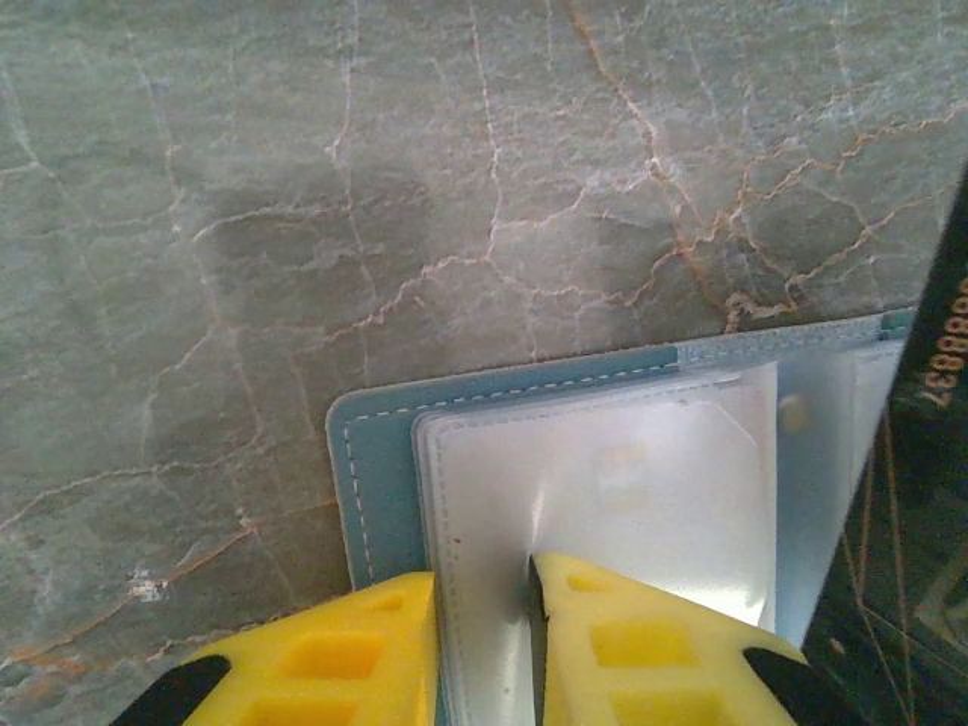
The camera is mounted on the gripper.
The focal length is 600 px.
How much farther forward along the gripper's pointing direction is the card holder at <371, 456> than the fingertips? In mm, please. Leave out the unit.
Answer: 8
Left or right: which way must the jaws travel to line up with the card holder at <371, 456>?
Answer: left
